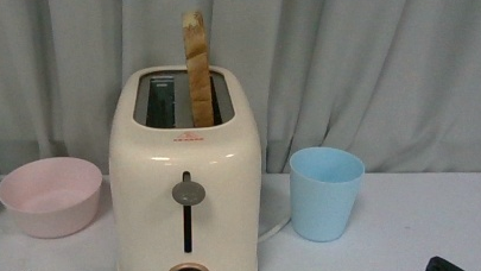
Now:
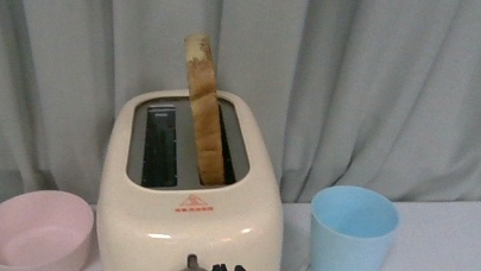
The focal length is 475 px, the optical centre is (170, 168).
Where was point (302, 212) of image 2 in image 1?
[284, 178]
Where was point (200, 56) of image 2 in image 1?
[194, 23]
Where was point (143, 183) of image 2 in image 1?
[146, 125]
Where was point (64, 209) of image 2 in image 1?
[76, 174]
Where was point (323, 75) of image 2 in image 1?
[299, 53]
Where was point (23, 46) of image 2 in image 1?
[44, 27]
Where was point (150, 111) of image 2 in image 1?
[152, 81]
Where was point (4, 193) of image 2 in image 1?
[22, 162]
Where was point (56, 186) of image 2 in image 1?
[68, 154]
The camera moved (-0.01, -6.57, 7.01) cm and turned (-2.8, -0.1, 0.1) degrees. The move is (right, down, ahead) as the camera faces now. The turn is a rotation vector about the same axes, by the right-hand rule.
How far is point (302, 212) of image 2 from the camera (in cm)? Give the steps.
In image 1: (284, 178)
Lens distortion: small
With the camera's turn undone = (284, 178) rotated by (2.8, 0.1, -0.1) degrees = (285, 155)
Disparity in y = 155 - 212 = -57 px
Pixels from centre = 155 - 168 = -13 px
Depth = (focal length * move down - pixels from centre * move ahead) / disparity = (475 * (-6.57) - (-13) * 7.01) / (-57) = (-3120.75 - (-91.13)) / (-57) = -3029.62 / (-57) = 53.2 cm
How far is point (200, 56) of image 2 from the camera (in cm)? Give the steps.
In image 1: (194, 23)
Lens distortion: small
With the camera's turn undone = (194, 23) rotated by (2.8, 0.1, -0.1) degrees = (195, -3)
Disparity in y = -3 - 56 = -59 px
Pixels from centre = -3 - 168 = -171 px
Depth = (focal length * move down - pixels from centre * move ahead) / disparity = (475 * (-6.57) - (-171) * 7.01) / (-59) = (-3120.75 - (-1198.71)) / (-59) = -1922.04 / (-59) = 32.6 cm
